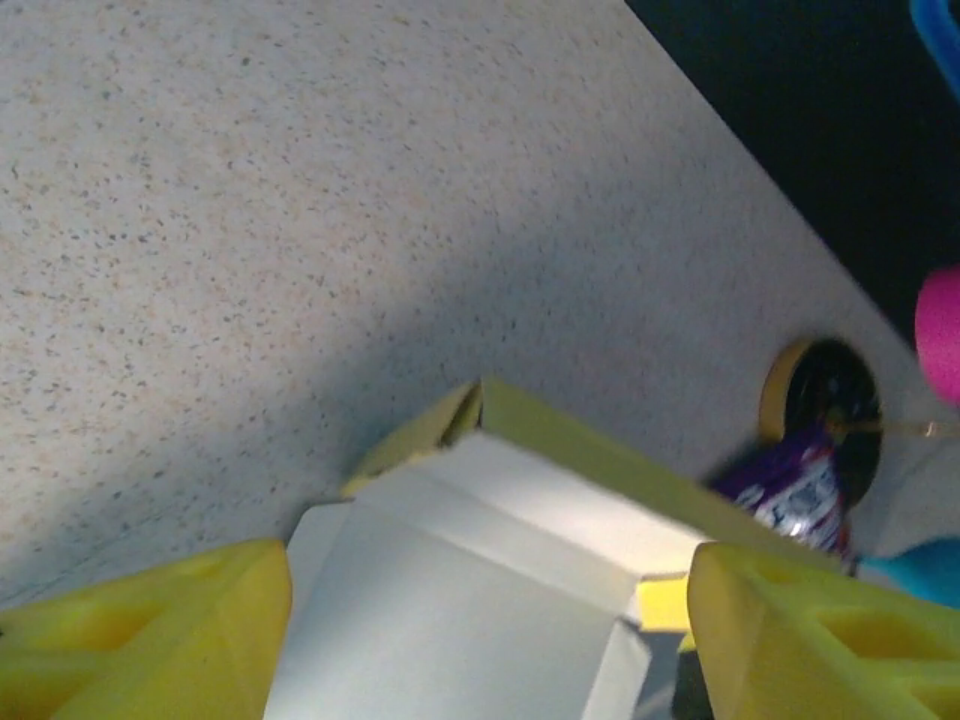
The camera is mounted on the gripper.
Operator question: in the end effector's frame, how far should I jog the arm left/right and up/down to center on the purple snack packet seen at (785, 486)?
Go 230 millimeters right and 219 millimeters down.

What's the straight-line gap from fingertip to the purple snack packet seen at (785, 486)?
431 millimeters away.

